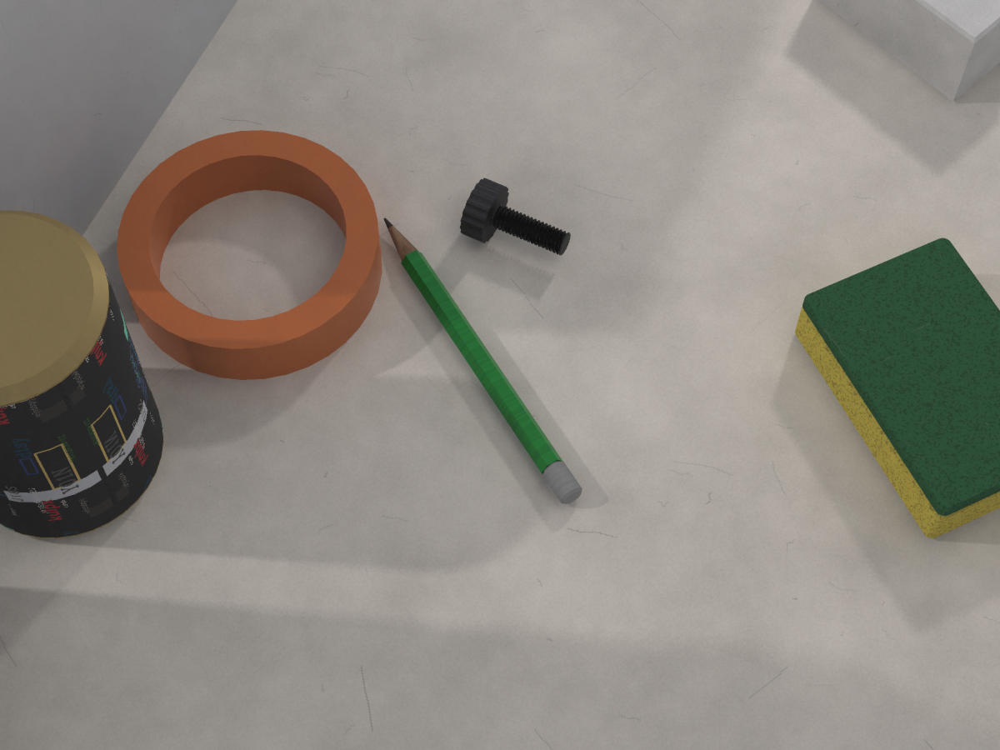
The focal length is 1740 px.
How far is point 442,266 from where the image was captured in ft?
2.263

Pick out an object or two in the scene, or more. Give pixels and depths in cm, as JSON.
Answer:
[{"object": "sponge", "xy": [917, 377], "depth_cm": 63.5}]

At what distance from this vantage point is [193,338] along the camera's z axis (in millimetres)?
646

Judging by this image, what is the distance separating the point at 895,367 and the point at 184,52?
1.046 ft

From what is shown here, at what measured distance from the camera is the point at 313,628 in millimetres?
617

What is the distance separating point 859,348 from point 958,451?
52mm

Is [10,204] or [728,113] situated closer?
[10,204]

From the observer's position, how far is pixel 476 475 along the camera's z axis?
2.118 ft

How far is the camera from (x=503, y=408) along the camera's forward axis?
0.651 metres

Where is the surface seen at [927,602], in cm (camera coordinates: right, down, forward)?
(15.3, 8.1, 62.1)

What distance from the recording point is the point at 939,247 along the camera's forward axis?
0.662m

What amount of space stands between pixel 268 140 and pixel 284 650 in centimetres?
20.6

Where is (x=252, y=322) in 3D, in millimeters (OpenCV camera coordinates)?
(-92, -19, 650)

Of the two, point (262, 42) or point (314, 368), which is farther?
point (262, 42)

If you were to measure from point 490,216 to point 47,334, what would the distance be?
199 millimetres

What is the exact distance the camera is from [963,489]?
0.613 m

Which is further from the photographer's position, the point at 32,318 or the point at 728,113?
the point at 728,113

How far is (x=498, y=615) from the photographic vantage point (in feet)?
2.031
